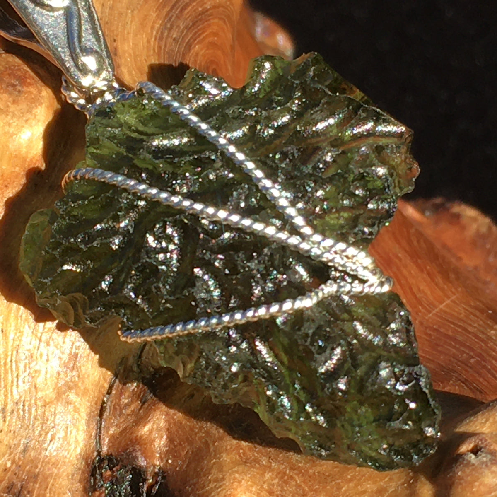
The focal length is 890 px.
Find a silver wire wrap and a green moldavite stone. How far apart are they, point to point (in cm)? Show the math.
Silver wire wrap: pixel (231, 218), depth ≈ 5.0 cm
Green moldavite stone: pixel (232, 269), depth ≈ 5.0 cm
Difference across the image ≈ 0.3 cm
Depth difference = 5.0 − 5.0 = 0.0 cm
Distance = √(difference across the image² + depth difference²) = √(0.3² + 0.0²) = 0.3 cm
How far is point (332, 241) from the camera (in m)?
0.050
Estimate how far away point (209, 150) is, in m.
0.052
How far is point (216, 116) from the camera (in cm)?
5.3
